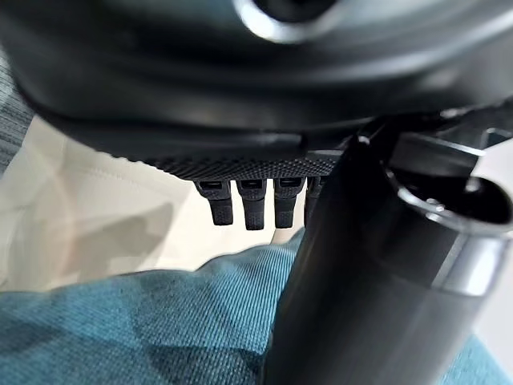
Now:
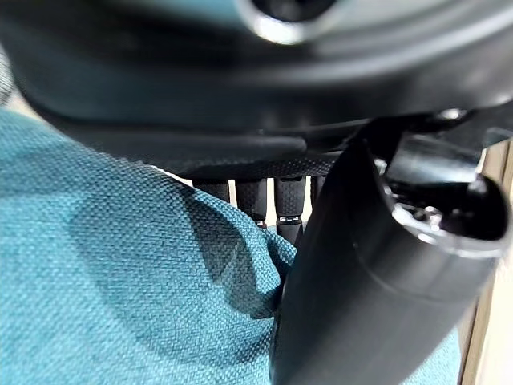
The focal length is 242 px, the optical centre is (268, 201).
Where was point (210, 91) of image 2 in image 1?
on the gripper
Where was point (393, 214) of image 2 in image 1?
moved
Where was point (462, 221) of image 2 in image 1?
on the gripper
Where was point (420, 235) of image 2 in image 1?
moved
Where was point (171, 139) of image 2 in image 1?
on the gripper
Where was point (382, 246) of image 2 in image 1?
on the gripper
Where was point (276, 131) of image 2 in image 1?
on the gripper
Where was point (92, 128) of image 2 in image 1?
on the gripper
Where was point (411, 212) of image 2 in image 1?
on the gripper
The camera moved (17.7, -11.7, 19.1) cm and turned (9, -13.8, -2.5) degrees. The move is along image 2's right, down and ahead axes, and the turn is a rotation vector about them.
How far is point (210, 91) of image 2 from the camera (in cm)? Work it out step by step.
Match in image 1: it moves with the camera, so can't triangulate
Estimated depth ~ 5.2 cm
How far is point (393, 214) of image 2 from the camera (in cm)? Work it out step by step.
Match in image 1: it moved, so can't triangulate
Estimated depth ~ 5.8 cm
